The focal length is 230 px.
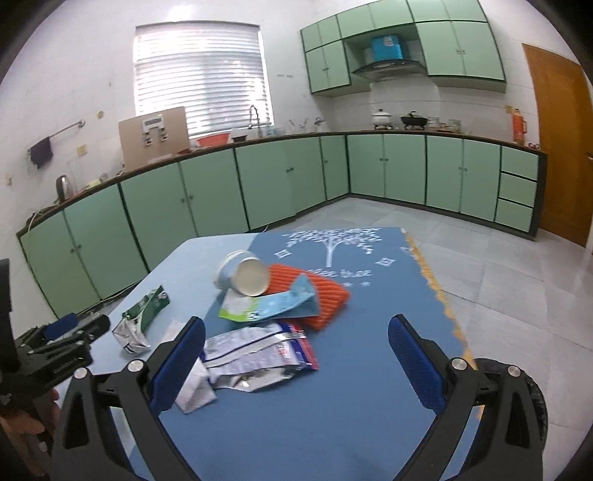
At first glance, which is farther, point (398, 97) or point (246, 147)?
point (398, 97)

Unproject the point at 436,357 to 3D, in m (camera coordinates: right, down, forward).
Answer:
(0.053, 0.040, 0.068)

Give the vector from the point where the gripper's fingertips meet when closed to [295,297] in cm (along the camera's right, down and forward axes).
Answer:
(-0.3, 1.6, 13.7)

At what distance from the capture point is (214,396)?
179 millimetres

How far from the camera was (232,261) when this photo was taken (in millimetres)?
319

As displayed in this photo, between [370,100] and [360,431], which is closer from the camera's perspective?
[360,431]

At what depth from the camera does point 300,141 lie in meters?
1.92

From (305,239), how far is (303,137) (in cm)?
180.2

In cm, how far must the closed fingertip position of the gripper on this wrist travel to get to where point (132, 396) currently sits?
9.9

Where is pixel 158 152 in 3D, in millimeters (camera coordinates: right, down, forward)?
(-1037, -753, 1352)

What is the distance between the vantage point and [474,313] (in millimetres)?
790

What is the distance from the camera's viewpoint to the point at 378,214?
2.02 meters

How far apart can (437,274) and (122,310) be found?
1.36m

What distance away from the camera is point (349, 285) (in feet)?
1.06

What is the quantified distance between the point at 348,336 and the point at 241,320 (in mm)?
124

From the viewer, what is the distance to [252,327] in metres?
0.24

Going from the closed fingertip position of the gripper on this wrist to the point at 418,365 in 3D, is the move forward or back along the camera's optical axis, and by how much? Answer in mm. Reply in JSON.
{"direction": "back", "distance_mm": 57}

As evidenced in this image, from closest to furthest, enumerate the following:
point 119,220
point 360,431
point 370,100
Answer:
point 360,431, point 119,220, point 370,100

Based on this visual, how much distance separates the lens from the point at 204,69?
1554 millimetres

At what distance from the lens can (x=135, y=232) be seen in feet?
4.05

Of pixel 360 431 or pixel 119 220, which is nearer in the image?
pixel 360 431

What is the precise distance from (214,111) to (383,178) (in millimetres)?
1863

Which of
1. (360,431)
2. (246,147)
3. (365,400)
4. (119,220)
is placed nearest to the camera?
(360,431)

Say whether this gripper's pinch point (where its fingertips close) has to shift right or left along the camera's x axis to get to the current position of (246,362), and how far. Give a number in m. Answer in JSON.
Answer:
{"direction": "left", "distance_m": 0.052}

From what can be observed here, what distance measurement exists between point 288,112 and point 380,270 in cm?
263.4

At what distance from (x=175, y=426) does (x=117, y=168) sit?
6.099 feet

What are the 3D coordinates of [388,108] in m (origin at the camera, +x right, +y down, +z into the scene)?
(1.112, -1.770, 2.222)
